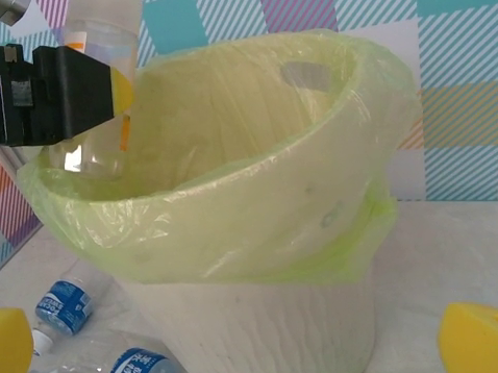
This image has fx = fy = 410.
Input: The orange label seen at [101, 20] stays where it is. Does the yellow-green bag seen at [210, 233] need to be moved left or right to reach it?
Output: left
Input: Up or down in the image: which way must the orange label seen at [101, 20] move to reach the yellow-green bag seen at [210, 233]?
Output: down
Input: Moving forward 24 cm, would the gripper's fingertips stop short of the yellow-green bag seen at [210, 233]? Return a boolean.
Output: False
